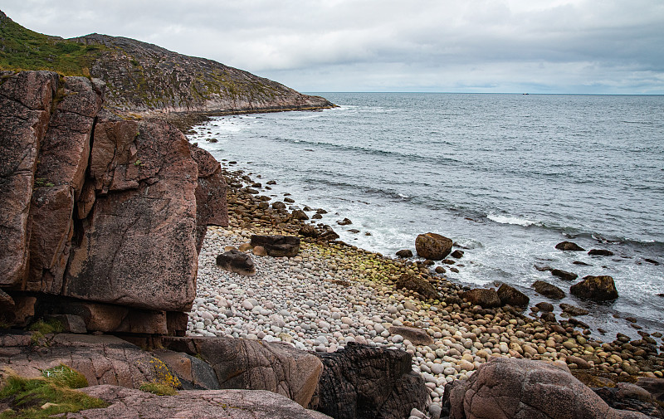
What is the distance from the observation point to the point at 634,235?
108 ft

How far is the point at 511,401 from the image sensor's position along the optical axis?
10.2m

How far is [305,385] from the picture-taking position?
11398 millimetres

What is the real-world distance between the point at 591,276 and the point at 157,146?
22597 millimetres

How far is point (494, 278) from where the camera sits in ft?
83.3

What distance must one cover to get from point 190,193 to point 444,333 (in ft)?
42.2

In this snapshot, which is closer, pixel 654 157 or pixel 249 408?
pixel 249 408

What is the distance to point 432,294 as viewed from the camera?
73.6 ft

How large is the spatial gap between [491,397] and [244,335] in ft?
26.9

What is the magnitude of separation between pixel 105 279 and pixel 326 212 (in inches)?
1063

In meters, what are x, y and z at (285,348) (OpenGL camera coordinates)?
(-1.26, -3.80, -12.23)

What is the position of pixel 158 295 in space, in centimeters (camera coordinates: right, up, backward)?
(-379, -189, -978)

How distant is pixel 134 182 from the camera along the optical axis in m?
10.4

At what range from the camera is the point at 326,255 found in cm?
2641

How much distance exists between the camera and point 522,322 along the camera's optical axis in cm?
2086

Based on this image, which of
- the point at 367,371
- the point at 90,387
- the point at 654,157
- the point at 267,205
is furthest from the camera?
the point at 654,157

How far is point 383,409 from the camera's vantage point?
12648 millimetres

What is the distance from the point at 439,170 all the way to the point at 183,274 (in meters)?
50.0

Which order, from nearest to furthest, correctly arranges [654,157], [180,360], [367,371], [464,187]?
[180,360] → [367,371] → [464,187] → [654,157]

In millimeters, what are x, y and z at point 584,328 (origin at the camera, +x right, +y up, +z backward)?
(11675, -5483, -20625)

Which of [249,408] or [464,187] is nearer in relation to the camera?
[249,408]

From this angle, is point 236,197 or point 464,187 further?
point 464,187

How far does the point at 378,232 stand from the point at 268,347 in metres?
21.3
